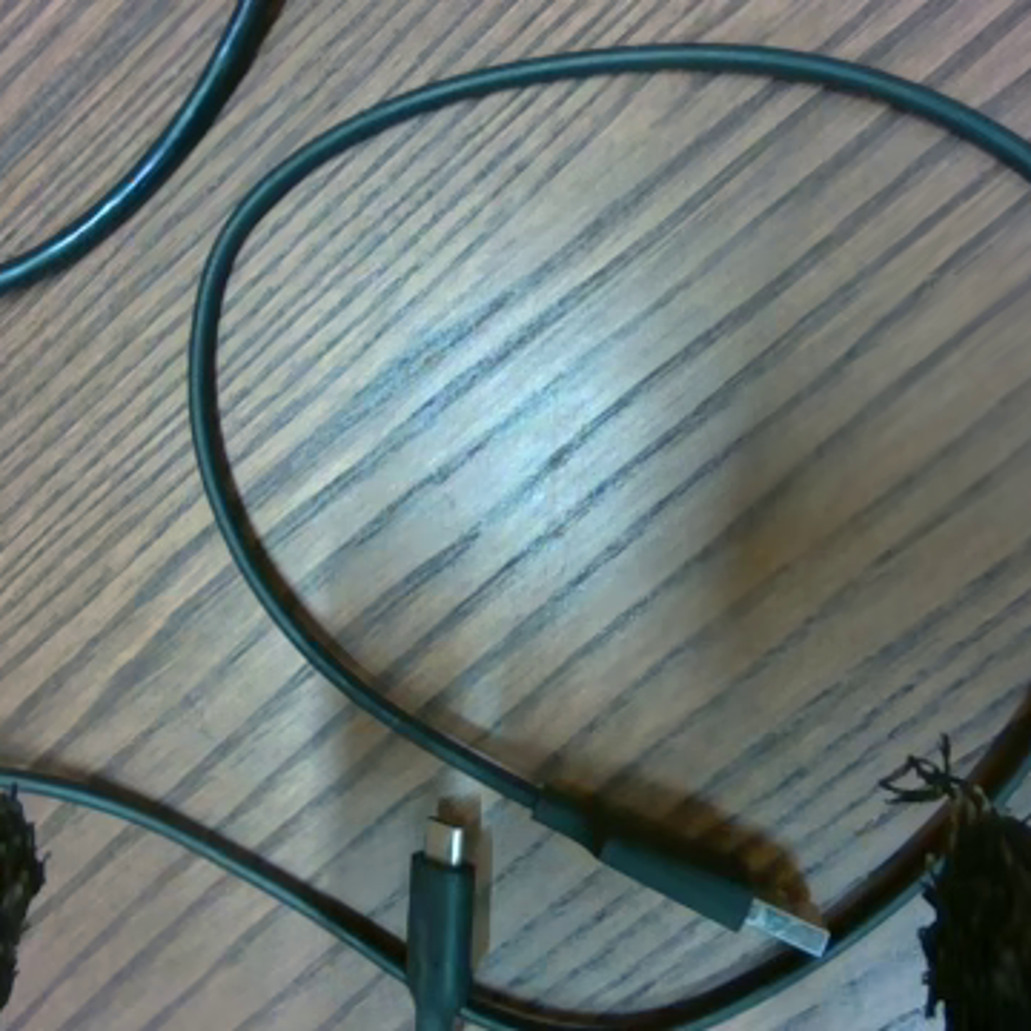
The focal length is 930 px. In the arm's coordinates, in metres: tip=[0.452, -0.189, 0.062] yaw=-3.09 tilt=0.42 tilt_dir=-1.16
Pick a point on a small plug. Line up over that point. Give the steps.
Small plug: at (439, 906)
Where the gripper would land: (553, 699)
Offset right in the image ≈ -0.018 m
Offset up in the image ≈ -0.032 m
Image right, in the arm's axes = (cos(yaw), sin(yaw)) = (cos(-3.09), sin(-3.09)) = (-0.999, -0.052)
Image up, in the arm's axes = (-sin(yaw), cos(yaw)) = (0.052, -0.999)
Move = offset right × image right + offset up × image up = -0.018 × (-0.999, -0.052) + (-0.032) × (0.052, -0.999) = (0.016, 0.033) m
New position = tip + move = (0.452, -0.189) + (0.016, 0.033) = (0.468, -0.156) m
Length of the move = √(0.016² + 0.033²) = 0.037 m
Lined up before moving (within 0.02 m)? 0.037 ≥ 0.02, so no
